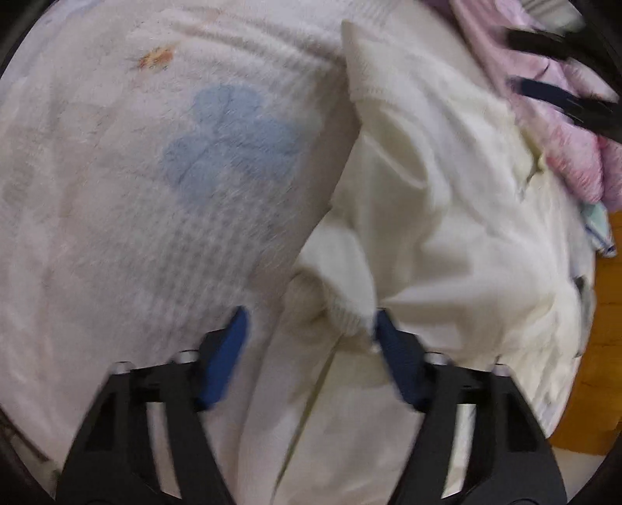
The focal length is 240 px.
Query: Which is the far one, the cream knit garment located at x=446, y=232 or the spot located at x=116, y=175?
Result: cream knit garment
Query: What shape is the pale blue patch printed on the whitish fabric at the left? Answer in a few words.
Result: Like a flower or clover
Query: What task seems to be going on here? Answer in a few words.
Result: Handling clothes or laundry
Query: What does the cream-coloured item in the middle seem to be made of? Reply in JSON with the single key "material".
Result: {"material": "fabric"}
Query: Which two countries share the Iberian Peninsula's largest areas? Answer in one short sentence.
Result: Spain and Portugal cover most of the Iberian Peninsula.
